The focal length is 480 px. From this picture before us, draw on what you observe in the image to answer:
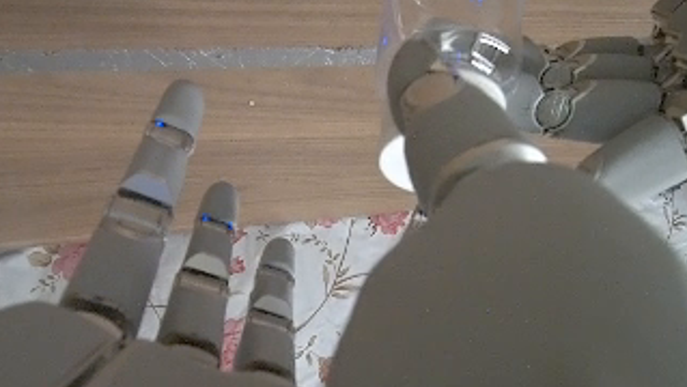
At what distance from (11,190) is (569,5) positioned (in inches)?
18.78

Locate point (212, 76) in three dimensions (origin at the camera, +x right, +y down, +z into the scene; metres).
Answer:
(-0.097, -0.077, 0.358)

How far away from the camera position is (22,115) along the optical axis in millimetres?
341

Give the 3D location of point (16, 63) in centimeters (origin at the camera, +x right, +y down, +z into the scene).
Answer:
(-20.8, -7.5, 30.5)

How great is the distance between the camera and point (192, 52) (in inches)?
13.29

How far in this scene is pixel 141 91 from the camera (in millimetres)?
352

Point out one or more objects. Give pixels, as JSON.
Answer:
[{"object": "bottle", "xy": [446, 9]}]

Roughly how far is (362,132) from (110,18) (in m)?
0.237

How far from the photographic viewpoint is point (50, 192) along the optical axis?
0.422 m

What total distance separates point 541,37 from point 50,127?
15.51 inches

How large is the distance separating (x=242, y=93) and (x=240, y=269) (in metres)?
0.236

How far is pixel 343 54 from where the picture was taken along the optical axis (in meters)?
0.378

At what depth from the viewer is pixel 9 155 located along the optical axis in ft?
1.214

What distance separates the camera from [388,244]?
0.636 m

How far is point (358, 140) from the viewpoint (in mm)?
480
